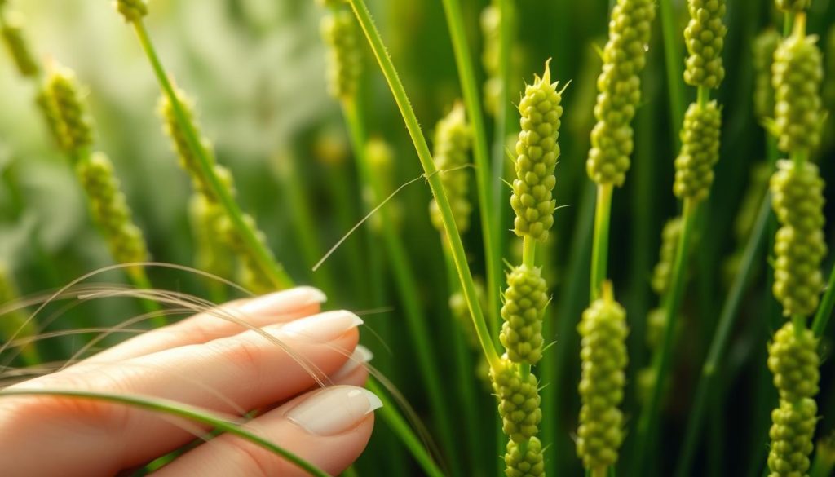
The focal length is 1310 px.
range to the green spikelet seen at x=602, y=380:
27 centimeters
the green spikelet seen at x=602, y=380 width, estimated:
1 centimeter
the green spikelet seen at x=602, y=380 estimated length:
4 centimeters
